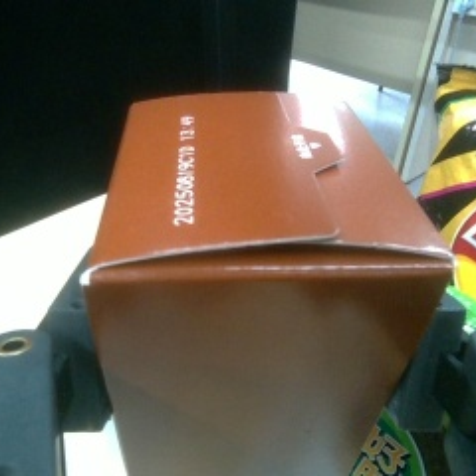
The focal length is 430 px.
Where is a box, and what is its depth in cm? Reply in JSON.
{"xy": [266, 276], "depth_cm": 6.0}
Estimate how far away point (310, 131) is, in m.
0.090
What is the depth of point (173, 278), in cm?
5.9
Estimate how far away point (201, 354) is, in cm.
6.9
